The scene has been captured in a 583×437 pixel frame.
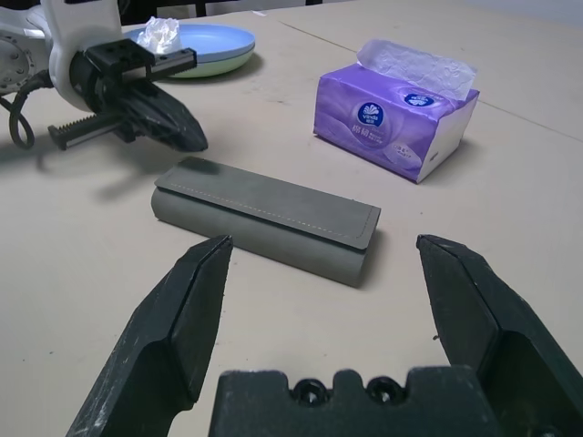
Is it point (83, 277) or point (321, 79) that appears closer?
point (83, 277)

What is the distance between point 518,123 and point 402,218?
0.26 metres

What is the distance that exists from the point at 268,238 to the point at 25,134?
27.4cm

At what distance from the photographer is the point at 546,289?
23.1 cm

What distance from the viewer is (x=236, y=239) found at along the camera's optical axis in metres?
0.24

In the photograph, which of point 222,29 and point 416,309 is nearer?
point 416,309

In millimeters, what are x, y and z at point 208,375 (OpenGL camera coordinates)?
(-39, -77, -176)

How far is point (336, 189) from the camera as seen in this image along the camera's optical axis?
0.984 feet

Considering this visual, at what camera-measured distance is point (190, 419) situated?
0.16 m

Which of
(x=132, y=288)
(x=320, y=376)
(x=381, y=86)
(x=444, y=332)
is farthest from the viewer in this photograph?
(x=381, y=86)

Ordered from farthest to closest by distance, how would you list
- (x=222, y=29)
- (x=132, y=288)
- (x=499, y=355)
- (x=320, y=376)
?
(x=222, y=29), (x=132, y=288), (x=320, y=376), (x=499, y=355)

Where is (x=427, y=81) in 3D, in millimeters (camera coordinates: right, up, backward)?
(122, 119, -310)

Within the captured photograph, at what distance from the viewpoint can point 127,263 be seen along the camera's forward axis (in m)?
0.23

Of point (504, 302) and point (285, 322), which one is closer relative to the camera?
point (504, 302)

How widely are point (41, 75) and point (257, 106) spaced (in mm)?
214

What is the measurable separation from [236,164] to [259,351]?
0.18 meters

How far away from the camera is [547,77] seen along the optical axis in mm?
559

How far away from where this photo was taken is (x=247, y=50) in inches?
19.02

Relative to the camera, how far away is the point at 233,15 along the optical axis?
763 millimetres

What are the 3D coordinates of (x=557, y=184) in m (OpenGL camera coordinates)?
(0.248, 0.032, -0.326)

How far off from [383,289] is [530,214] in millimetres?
160

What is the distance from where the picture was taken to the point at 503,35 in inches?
29.99

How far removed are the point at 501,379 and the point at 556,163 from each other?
1.196 feet
